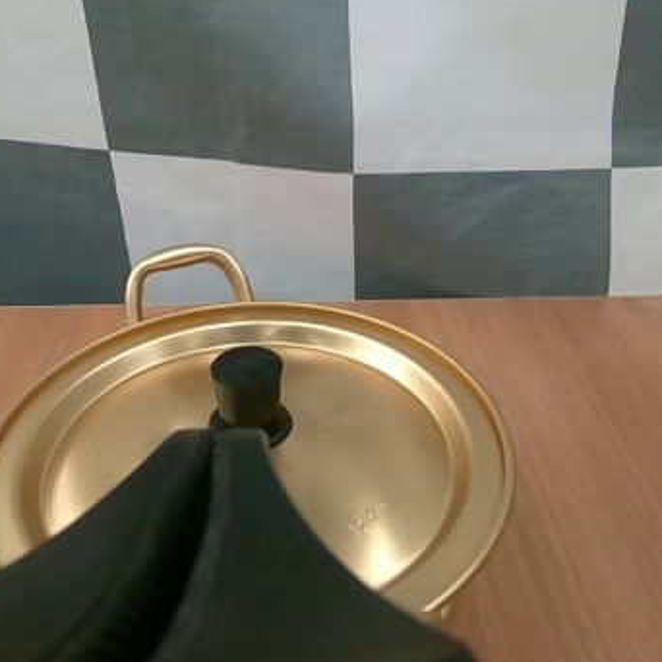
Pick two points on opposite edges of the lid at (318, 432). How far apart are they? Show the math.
Actual size ≈ 16.6 cm
Edge pixels: (22, 399), (511, 454)
Size in the image = √((511 − 22)² + (454 − 399)²) = 492 px
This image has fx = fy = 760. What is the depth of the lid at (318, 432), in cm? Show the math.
Depth = focal length × actual size / size in the image = 760 × 16.6 / 492 = 25.6 cm
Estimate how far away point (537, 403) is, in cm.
37.3
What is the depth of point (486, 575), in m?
0.282
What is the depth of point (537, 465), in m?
0.333
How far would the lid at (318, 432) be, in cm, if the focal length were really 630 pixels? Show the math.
Depth = focal length × actual size / size in the image = 630 × 16.6 / 492 = 21.3 cm
